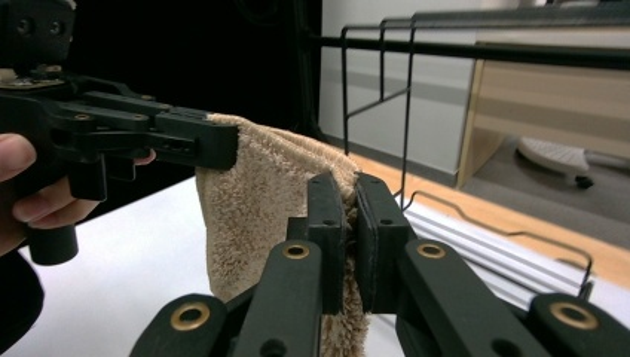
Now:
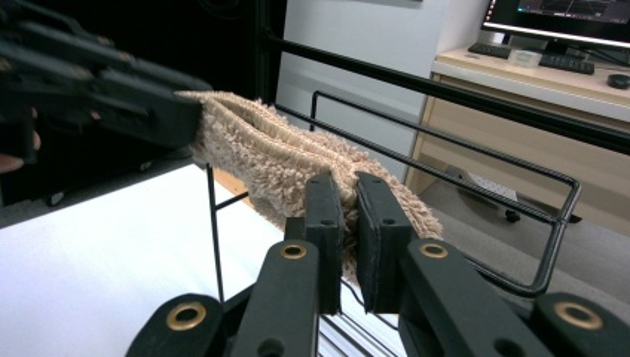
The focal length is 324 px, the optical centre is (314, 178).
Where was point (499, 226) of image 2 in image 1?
[571, 194]
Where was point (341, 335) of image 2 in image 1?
hidden
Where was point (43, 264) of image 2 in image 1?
[169, 225]
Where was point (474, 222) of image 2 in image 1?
[541, 192]
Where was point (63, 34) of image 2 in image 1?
moved
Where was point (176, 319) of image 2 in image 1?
on the gripper
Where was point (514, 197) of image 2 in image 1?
[584, 163]
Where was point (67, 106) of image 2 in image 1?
moved
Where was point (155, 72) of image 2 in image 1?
moved
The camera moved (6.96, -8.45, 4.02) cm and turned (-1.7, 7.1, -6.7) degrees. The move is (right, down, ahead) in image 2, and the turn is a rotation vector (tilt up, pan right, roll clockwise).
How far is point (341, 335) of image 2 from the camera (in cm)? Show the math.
In image 1: hidden, so can't triangulate
Depth ≈ 37.1 cm
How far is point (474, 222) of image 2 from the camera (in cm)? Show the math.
In image 1: (541, 192)
Lens distortion: small
Without the rotation = (541, 192) rotated by (1.7, -7.1, 6.7) degrees = (483, 204)
Parallax in y = 204 − 222 = -18 px
Pixels from centre = 204 − 178 = 26 px
Depth = (focal length × move down − pixels from centre × move ahead) ÷ parallax = (324 × (-8.45) − 26 × 4.02) ÷ (-18) = (-2737.8 − 104.52) ÷ (-18) = -2842.32 ÷ (-18) = 157.9 cm
